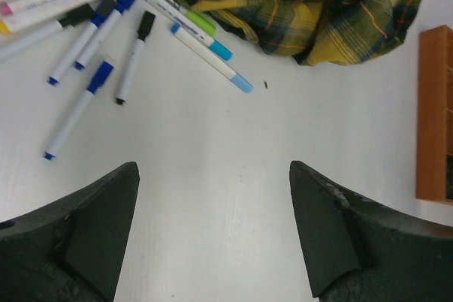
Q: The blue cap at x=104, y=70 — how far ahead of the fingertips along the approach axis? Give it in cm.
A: Looks like 14.2cm.
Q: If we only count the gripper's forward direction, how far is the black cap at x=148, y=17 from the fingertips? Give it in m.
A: That'd be 0.205m.
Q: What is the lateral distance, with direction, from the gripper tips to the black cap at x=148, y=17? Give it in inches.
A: 2.7in to the left, roughly.
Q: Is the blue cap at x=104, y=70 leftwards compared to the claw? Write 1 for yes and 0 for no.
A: 1
